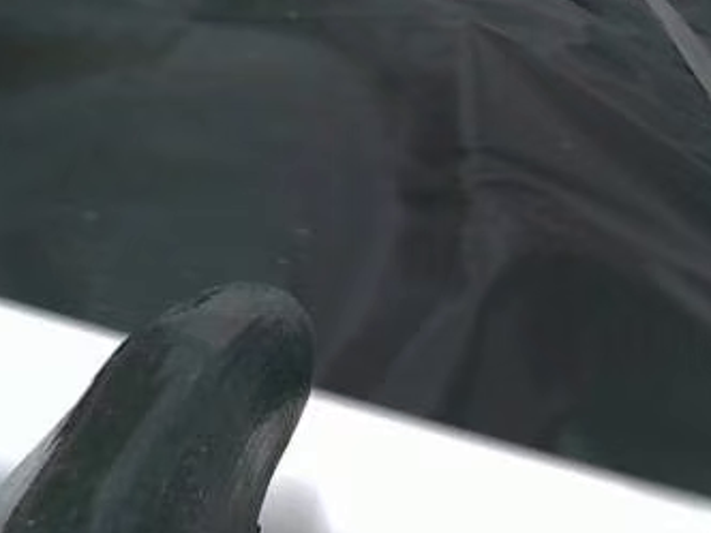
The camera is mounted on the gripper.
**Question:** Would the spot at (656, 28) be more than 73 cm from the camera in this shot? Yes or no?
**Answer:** No

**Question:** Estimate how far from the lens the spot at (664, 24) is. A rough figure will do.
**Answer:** Approx. 49 cm

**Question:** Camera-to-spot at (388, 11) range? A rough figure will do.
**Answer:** Approx. 37 cm

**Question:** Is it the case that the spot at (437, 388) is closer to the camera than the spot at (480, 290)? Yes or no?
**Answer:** Yes

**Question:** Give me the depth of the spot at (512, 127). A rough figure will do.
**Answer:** Approx. 30 cm

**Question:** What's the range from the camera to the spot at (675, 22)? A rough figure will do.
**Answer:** Approx. 50 cm

